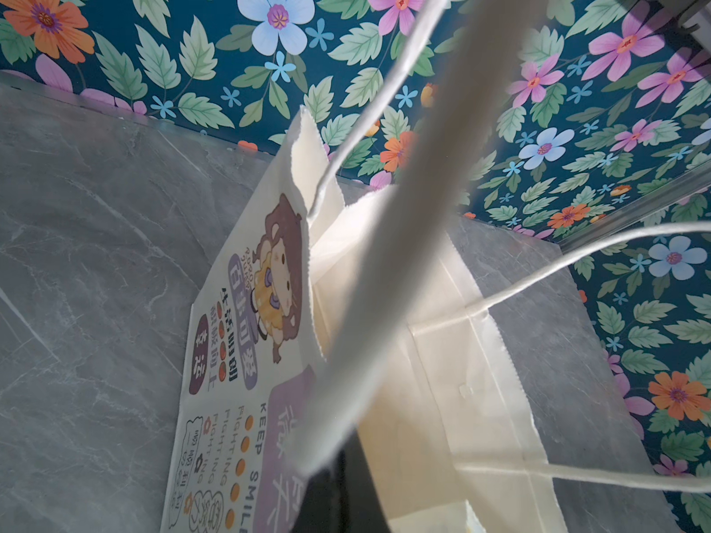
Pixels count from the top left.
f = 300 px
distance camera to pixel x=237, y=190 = 43.5cm
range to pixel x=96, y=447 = 25.4cm
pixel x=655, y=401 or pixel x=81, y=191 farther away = pixel x=655, y=401
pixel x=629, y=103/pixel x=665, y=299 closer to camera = pixel x=629, y=103
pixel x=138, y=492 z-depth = 25.5cm
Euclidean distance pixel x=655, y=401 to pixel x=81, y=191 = 107.8cm
